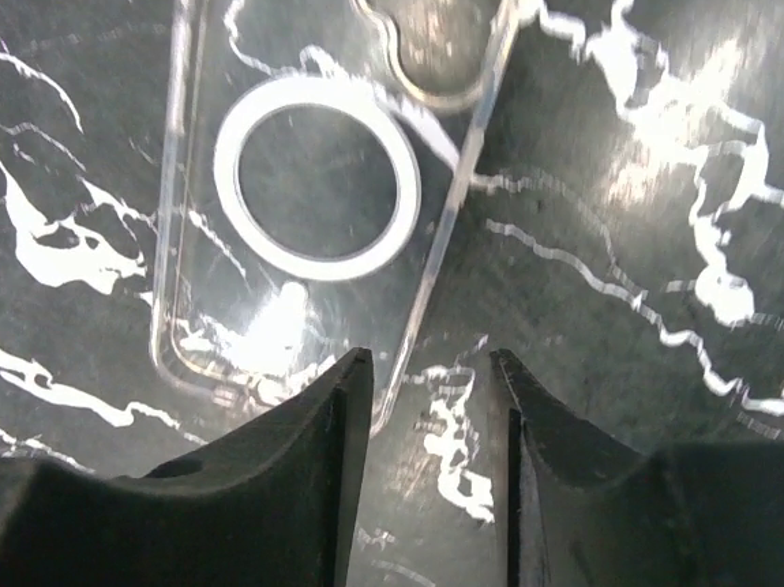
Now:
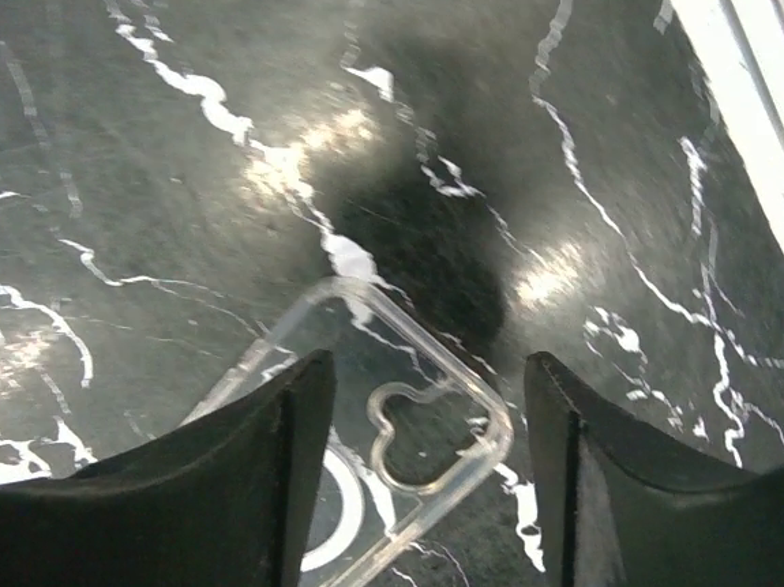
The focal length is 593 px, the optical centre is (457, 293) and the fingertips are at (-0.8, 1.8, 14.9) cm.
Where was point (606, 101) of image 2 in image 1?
out of view
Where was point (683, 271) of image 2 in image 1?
out of view
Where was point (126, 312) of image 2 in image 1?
[63, 17]
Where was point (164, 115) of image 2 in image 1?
out of view
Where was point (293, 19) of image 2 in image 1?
out of view
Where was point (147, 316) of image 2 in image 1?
[84, 11]
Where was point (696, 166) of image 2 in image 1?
out of view
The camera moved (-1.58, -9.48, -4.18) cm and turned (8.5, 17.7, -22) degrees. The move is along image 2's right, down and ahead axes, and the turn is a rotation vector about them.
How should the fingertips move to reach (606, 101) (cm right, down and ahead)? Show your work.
Same point in image 1: out of view, so can't triangulate
Estimated depth ≈ 16.0 cm
Right of the camera = (x - centre x) × depth / focal length = (606 - 457) × 16.0 / 593 = 4.0 cm
Down from the camera = (y - centre y) × depth / focal length = (101 - 293) × 16.0 / 593 = -5.2 cm
Offset = (right, down, depth) - fingertips = (4.0, -5.2, 16.0) - (-0.8, 1.8, 14.9) = (4.8, -7.0, 1.1) cm
Would the fingertips close on that exact spot? no
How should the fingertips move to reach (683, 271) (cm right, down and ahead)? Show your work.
Same point in image 1: out of view, so can't triangulate
Estimated depth ≈ 17.6 cm
Right of the camera = (x - centre x) × depth / focal length = (683 - 457) × 17.6 / 593 = 6.7 cm
Down from the camera = (y - centre y) × depth / focal length = (271 - 293) × 17.6 / 593 = -0.7 cm
Offset = (right, down, depth) - fingertips = (6.7, -0.7, 17.6) - (-0.8, 1.8, 14.9) = (7.5, -2.5, 2.7) cm
Would the fingertips close on that exact spot? no
